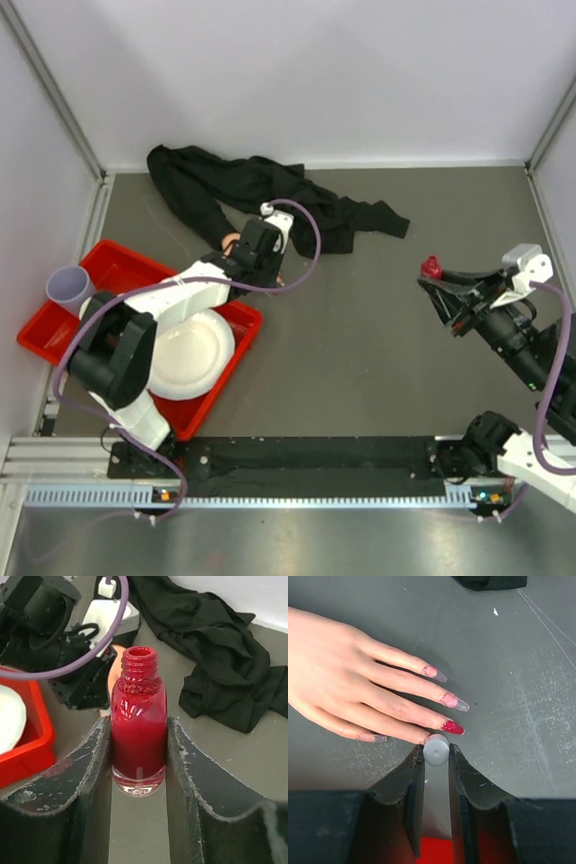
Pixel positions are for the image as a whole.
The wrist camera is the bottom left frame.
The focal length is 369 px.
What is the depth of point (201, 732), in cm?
59.2
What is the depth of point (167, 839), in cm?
47.3
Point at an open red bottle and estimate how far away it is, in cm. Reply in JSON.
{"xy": [138, 701], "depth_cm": 12.3}
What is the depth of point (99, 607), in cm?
44.5
